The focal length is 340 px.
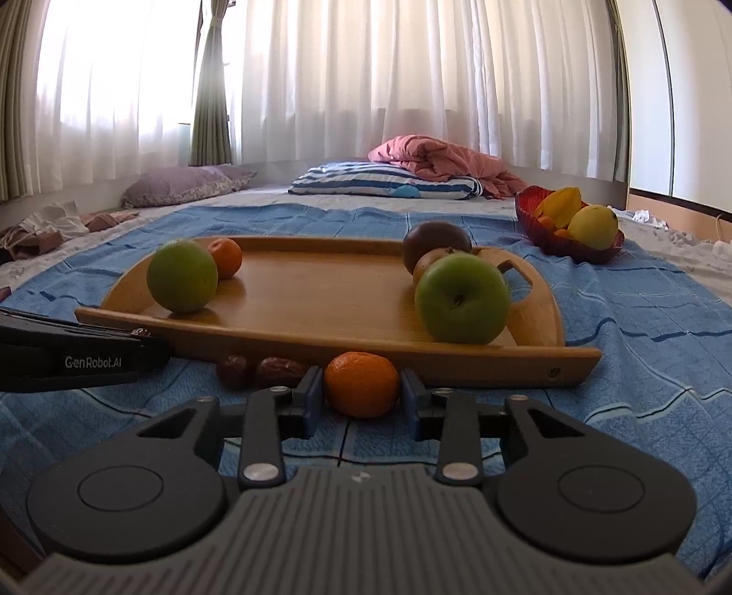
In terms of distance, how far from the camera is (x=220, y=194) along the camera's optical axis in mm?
1472

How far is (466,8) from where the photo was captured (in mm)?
1282

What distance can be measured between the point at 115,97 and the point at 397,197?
1.288 metres

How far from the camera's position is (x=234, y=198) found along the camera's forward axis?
1247 mm

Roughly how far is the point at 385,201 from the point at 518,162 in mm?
962

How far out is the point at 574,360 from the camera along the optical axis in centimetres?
16.8

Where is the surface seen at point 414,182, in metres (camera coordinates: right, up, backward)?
(0.188, 0.382, -1.157)

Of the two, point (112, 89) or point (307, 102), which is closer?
point (112, 89)

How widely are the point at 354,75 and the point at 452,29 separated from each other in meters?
0.596

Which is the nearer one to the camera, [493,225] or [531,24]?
[493,225]

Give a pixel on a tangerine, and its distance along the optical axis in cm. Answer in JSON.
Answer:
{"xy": [361, 383], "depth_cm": 13.7}

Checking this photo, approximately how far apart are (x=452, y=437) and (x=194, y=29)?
2410 mm

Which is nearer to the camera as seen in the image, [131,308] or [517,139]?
[131,308]

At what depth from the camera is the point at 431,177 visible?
1.156 meters

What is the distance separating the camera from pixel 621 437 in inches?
4.38

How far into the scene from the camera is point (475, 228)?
2.000ft

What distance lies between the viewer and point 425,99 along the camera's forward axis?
5.075ft

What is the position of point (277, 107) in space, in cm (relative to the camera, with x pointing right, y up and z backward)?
(-46.1, 101.5, -166.0)
